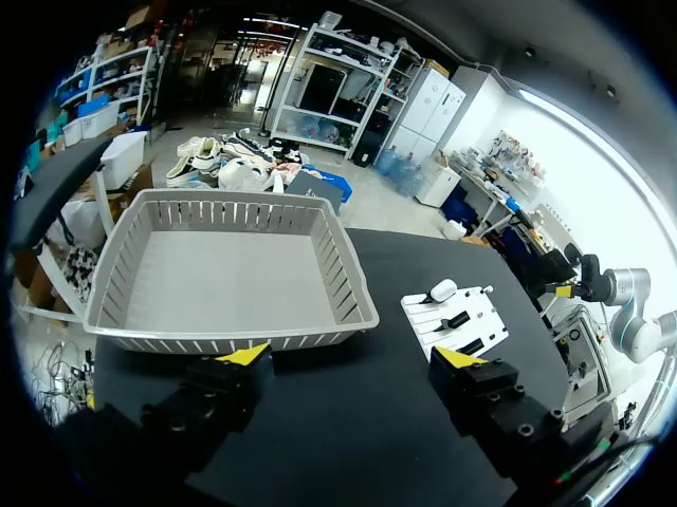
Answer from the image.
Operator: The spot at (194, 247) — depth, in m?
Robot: About 0.292 m.
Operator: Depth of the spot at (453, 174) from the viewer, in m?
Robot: About 2.601 m.
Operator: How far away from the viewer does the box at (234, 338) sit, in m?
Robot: About 0.179 m.
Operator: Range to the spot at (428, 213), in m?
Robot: About 2.821 m.
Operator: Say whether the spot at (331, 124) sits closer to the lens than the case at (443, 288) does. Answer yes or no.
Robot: No.
